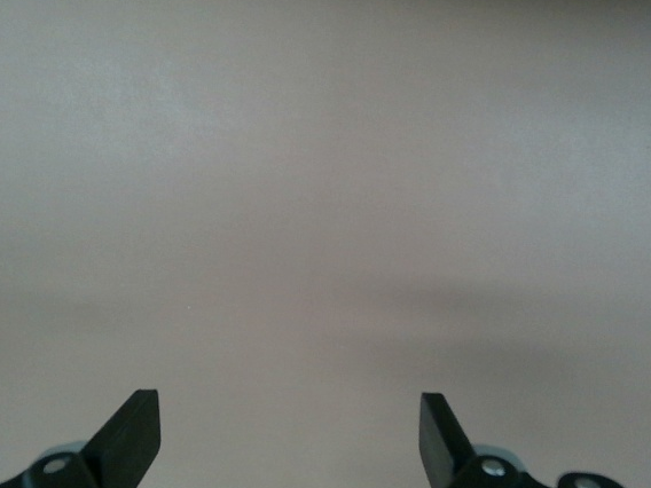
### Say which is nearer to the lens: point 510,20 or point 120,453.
point 120,453

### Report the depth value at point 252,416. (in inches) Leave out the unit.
22.0

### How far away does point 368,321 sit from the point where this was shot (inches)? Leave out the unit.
21.5

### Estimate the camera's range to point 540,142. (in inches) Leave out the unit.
20.5

